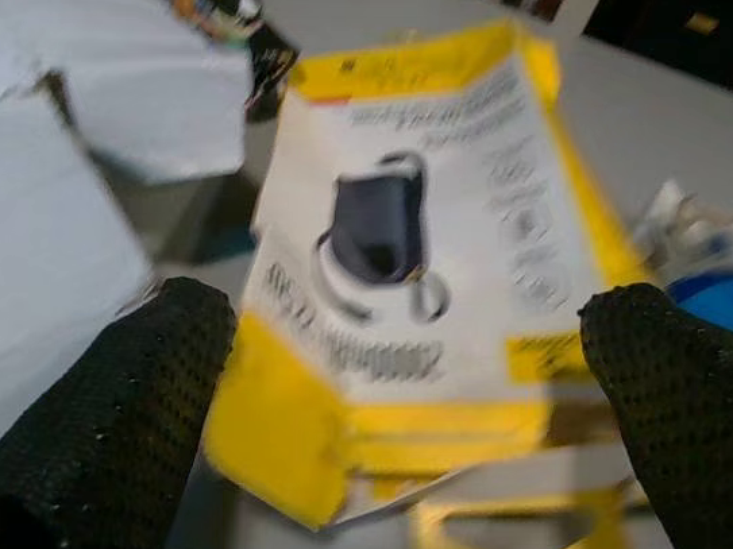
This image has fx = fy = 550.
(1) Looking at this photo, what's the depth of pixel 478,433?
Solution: 0.113m
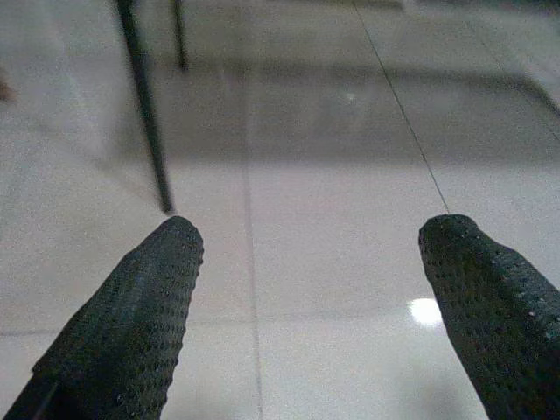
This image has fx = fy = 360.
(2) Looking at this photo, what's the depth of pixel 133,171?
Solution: 0.889m
